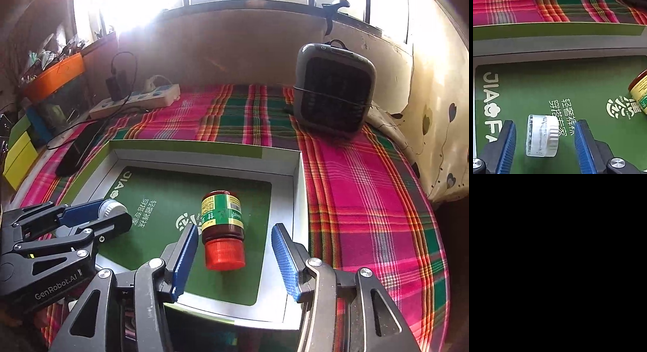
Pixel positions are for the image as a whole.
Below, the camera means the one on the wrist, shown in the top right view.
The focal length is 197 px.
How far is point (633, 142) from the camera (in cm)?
14.3
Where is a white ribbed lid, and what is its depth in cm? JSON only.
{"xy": [542, 136], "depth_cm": 11.1}
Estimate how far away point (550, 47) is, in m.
0.185
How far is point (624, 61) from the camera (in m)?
0.199
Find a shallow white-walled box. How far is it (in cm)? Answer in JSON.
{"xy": [544, 46], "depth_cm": 18.3}
